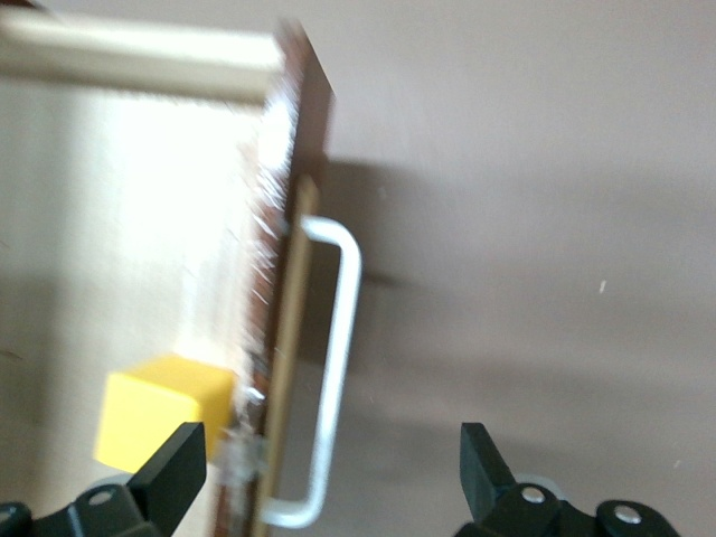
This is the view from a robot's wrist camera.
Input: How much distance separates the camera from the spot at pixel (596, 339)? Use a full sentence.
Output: From the viewpoint of this photo, the spot at pixel (596, 339) is 337 millimeters away.
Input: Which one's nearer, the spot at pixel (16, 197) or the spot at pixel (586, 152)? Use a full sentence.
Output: Between the spot at pixel (16, 197) and the spot at pixel (586, 152), the one closer to the camera is the spot at pixel (16, 197).
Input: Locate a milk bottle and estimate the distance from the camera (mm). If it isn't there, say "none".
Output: none
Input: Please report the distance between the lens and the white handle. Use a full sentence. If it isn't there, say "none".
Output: In camera coordinates, the white handle has a depth of 226 millimeters.
